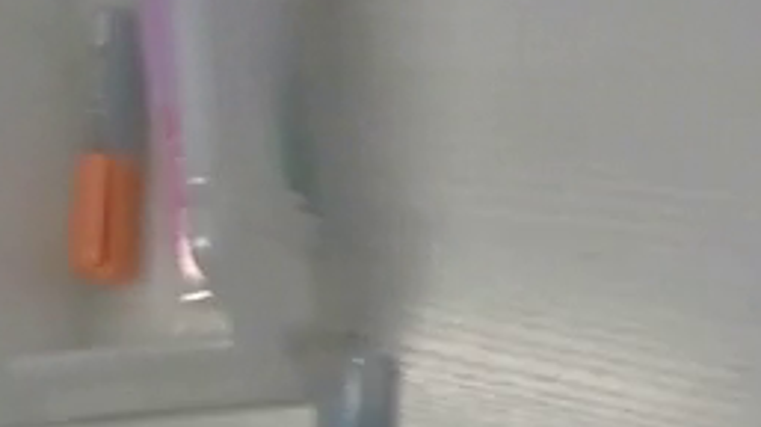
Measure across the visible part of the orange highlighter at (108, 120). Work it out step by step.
Physical span ≈ 10.1 cm
Endpoints: (104, 286), (112, 10)
Span in the image = √((112 − 104)² + (286 − 10)²) = 276 px
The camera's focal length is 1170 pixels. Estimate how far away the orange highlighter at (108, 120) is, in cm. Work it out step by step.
Distance from the camera = focal length × physical span / span in the image = 1170 × 10.1 / 276 = 42.8 cm
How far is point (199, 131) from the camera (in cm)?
33.2
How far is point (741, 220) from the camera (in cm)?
35.4
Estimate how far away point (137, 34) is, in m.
0.418
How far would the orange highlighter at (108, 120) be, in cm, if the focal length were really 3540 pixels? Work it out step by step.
Distance from the camera = focal length × physical span / span in the image = 3540 × 10.1 / 276 = 129.5 cm
